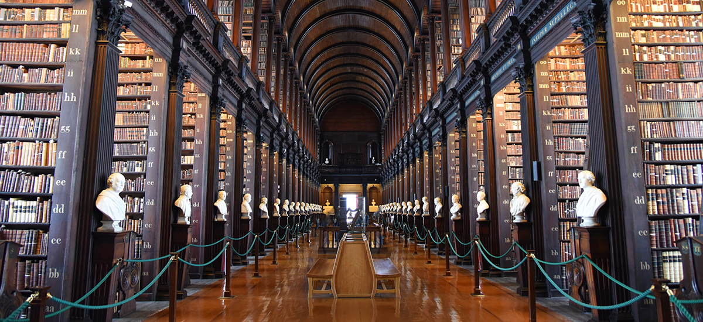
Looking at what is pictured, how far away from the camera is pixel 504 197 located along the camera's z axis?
24.8ft

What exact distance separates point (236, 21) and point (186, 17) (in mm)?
3381

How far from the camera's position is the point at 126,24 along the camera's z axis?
15.3ft

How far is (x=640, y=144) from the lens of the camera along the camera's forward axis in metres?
4.22

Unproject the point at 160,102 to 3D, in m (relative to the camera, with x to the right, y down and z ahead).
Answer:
(-2.80, -0.87, 5.86)

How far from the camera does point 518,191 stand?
6012mm

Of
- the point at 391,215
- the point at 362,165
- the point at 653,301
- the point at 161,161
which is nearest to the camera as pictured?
the point at 653,301

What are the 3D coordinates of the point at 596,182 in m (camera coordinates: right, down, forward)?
(2.76, 0.24, 4.49)

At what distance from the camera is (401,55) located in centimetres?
2184

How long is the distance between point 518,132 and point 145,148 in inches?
267

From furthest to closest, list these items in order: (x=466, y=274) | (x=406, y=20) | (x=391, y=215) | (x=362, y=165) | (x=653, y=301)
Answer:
(x=362, y=165)
(x=391, y=215)
(x=406, y=20)
(x=466, y=274)
(x=653, y=301)

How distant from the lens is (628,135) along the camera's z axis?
4230 millimetres

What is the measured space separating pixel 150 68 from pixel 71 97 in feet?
8.54

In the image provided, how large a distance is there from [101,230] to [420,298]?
3.87m

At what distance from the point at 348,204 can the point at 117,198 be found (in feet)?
18.1

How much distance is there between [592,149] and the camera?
4578 millimetres

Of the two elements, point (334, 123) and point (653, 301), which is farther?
point (334, 123)

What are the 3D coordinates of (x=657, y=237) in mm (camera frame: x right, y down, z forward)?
(3189, 798, 4156)

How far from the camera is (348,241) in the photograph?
17.7 feet

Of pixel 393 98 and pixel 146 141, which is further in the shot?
pixel 393 98

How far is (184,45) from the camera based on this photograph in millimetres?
6348

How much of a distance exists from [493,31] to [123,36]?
21.3 ft
